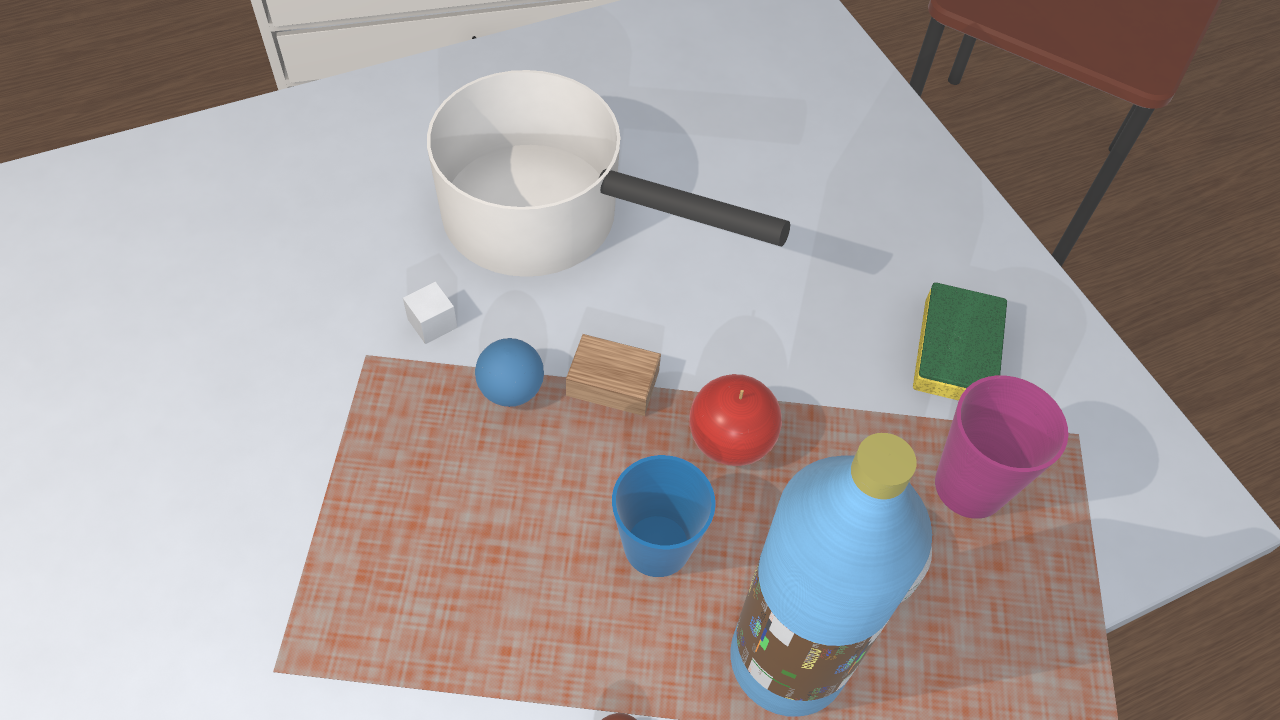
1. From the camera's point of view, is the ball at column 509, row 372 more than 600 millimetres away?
yes
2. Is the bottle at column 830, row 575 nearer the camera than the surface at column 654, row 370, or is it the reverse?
the bottle at column 830, row 575
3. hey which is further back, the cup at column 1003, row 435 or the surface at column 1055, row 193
the surface at column 1055, row 193
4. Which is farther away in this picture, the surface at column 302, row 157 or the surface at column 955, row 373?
the surface at column 302, row 157
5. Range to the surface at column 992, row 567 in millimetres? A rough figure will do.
roughly 855 millimetres
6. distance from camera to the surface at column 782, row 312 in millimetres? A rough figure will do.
roughly 984 millimetres
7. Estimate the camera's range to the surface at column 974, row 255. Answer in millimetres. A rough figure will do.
roughly 1030 millimetres
